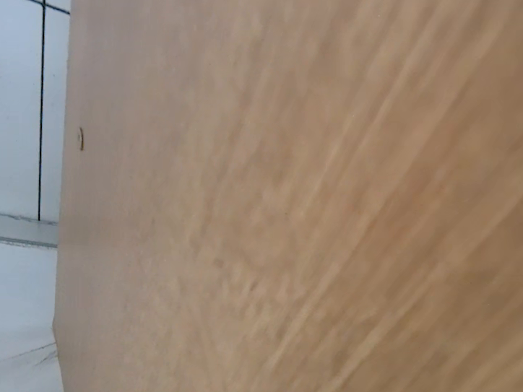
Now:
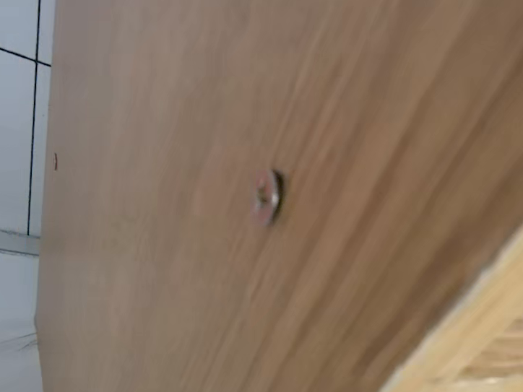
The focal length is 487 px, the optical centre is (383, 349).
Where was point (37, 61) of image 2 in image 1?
[45, 3]
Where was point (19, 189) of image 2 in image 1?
[27, 166]
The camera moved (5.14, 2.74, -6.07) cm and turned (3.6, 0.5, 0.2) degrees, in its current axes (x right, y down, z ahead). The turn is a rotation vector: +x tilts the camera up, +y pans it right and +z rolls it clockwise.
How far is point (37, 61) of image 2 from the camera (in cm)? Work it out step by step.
Match in image 1: (45, 3)
Lens distortion: small, but non-square pixels can throw off triangulation
Estimated depth ≈ 33.2 cm
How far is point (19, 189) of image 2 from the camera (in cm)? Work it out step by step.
Match in image 1: (27, 166)
Lens distortion: small, but non-square pixels can throw off triangulation
Estimated depth ≈ 39.1 cm
